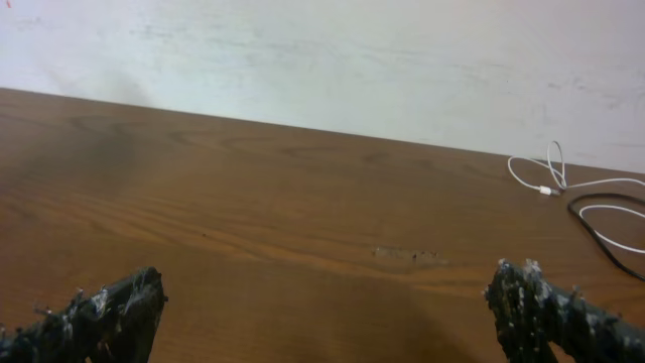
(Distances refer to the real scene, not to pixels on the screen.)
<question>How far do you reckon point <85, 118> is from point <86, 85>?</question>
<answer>118 mm</answer>
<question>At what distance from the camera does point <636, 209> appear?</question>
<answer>463 mm</answer>
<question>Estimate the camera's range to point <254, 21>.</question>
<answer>550 mm</answer>
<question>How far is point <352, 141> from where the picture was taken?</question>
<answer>590 mm</answer>
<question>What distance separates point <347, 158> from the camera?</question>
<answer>531 mm</answer>
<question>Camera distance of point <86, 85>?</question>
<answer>664 mm</answer>
